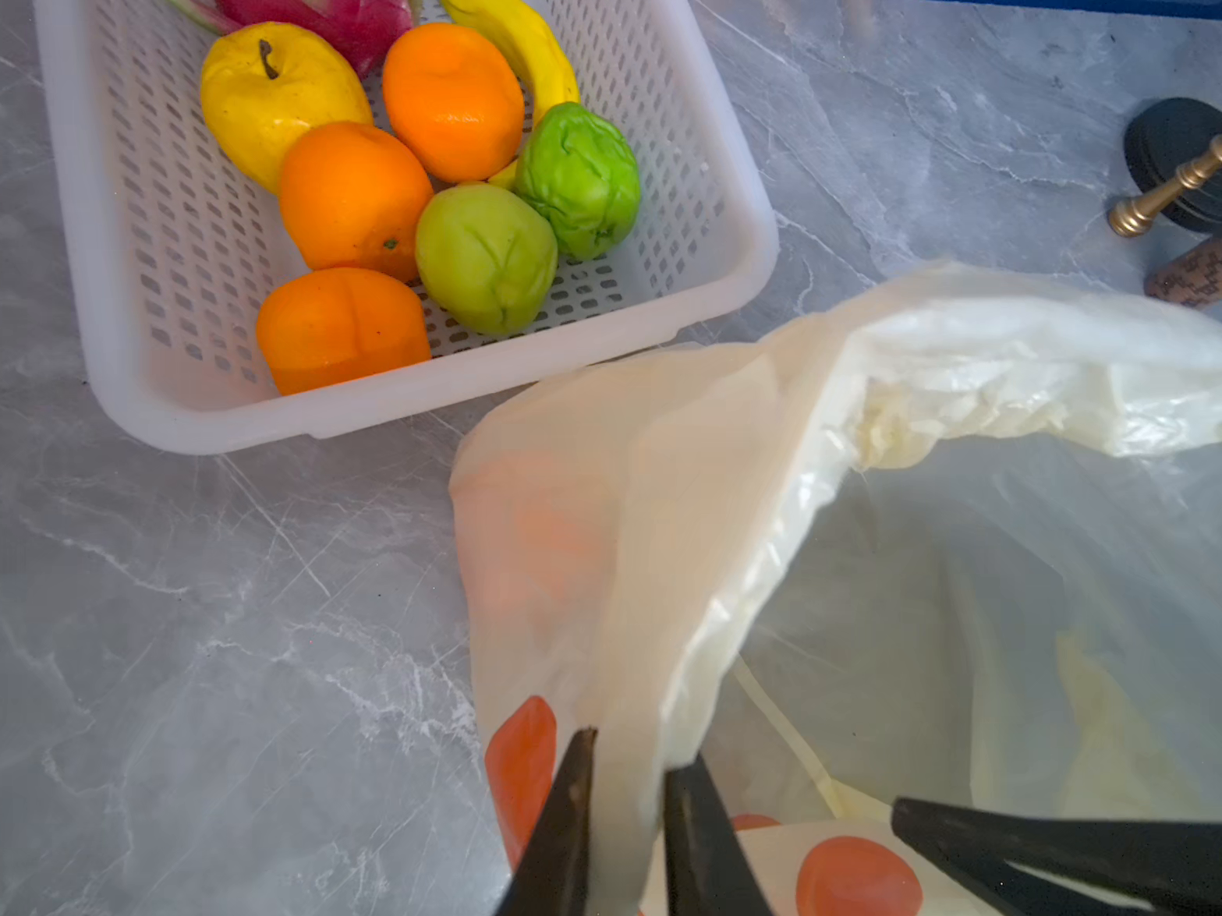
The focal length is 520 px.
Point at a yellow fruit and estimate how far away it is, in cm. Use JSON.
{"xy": [279, 86], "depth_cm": 24.9}
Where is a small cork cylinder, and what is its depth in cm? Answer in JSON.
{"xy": [1194, 274], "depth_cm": 37.2}
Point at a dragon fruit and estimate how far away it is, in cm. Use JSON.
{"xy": [347, 30], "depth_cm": 28.6}
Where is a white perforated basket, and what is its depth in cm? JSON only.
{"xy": [180, 248], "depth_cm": 22.4}
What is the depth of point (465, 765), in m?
0.256
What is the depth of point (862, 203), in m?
0.382
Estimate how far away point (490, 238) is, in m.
0.250
